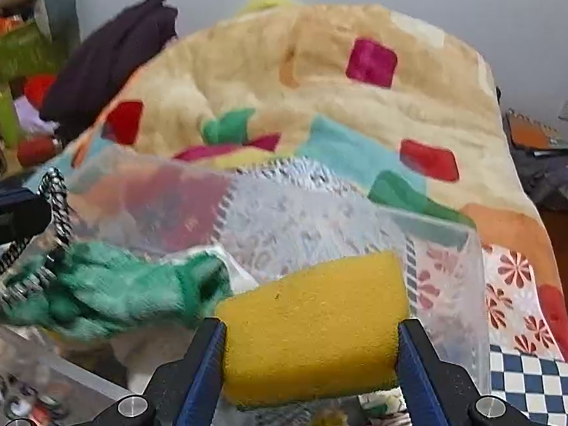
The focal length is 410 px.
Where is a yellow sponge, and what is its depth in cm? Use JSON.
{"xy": [310, 334], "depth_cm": 11.7}
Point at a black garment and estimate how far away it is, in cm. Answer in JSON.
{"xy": [103, 62], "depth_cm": 73.4}
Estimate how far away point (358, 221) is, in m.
0.249
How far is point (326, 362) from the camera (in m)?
0.112
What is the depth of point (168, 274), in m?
0.143
